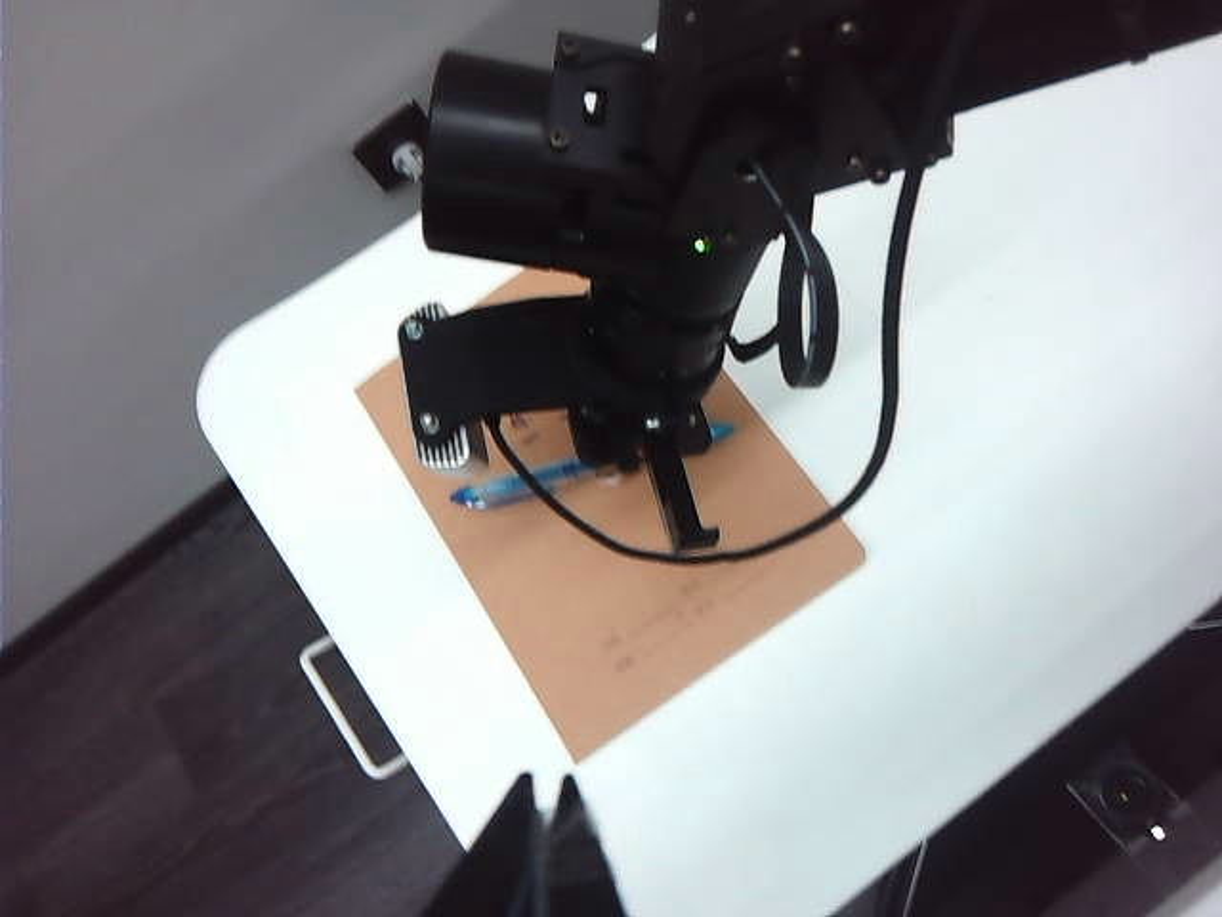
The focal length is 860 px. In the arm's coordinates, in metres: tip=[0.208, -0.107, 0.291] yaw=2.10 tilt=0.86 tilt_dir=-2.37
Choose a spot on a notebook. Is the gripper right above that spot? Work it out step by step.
Notebook: pixel (650, 595)
Where the gripper would land: (797, 765)
Error right in the image ≈ -0.072 m
Error up in the image ≈ 0.081 m
Image right, in the arm's axes = (cos(yaw), sin(yaw)) = (cos(2.10), sin(2.10)) = (-0.505, 0.863)
Image up, in the arm's axes = (-sin(yaw), cos(yaw)) = (-0.863, -0.505)
Move = error right × image right + error up × image up = -0.072 × (-0.505, 0.863) + 0.081 × (-0.863, -0.505) = (-0.034, -0.103) m
Target = tip + move = (0.208, -0.107) + (-0.034, -0.103) = (0.174, -0.210) m
Length of the move = √((-0.034)² + (-0.103)²) = 0.108 m
Lined up (within 0.02 m)? 0.108 ≥ 0.02, so no
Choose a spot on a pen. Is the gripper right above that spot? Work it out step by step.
Pen: pixel (499, 491)
Where the gripper would land: (797, 765)
Error right in the image ≈ -0.152 m
Error up in the image ≈ 0.136 m
Image right, in the arm's axes = (cos(yaw), sin(yaw)) = (cos(2.10), sin(2.10)) = (-0.505, 0.863)
Image up, in the arm's axes = (-sin(yaw), cos(yaw)) = (-0.863, -0.505)
Move = error right × image right + error up × image up = -0.152 × (-0.505, 0.863) + 0.136 × (-0.863, -0.505) = (-0.041, -0.200) m
Target = tip + move = (0.208, -0.107) + (-0.041, -0.200) = (0.167, -0.307) m
Length of the move = √((-0.041)² + (-0.200)²) = 0.204 m
Lined up (within 0.02 m)? 0.204 ≥ 0.02, so no
